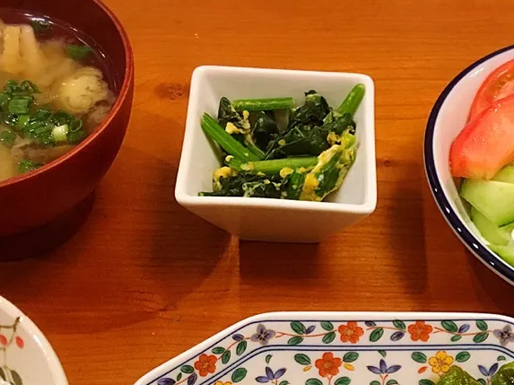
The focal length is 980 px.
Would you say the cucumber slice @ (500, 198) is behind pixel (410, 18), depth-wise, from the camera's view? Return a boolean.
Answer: False
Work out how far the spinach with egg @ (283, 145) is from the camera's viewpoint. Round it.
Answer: 0.40 m.
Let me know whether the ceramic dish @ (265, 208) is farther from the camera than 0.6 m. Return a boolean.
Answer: False
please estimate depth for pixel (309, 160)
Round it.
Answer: 0.40 m.
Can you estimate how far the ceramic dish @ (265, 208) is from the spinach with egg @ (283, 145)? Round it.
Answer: 0.05 m.
